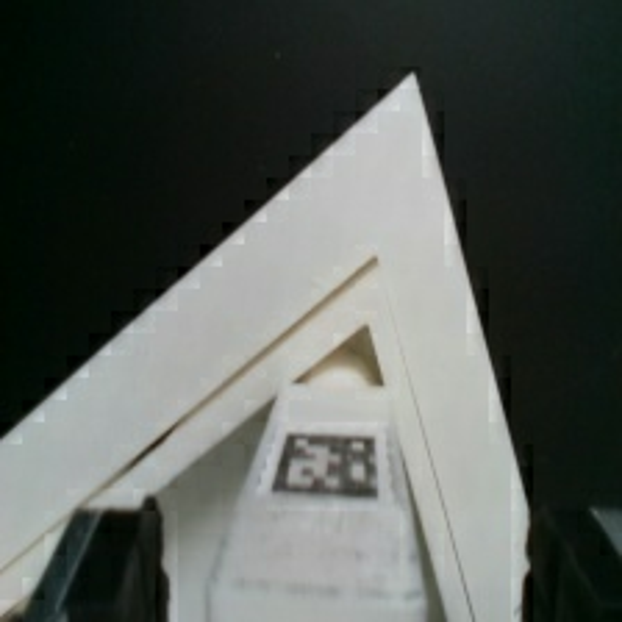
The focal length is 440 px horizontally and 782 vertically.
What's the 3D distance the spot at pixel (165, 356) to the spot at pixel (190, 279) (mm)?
~15 mm

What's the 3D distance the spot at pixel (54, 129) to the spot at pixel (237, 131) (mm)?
~65 mm

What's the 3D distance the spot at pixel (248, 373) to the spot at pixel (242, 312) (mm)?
~10 mm

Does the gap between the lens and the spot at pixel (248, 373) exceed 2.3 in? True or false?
true

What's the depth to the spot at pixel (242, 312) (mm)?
~122 mm

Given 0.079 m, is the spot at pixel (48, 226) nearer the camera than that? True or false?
false

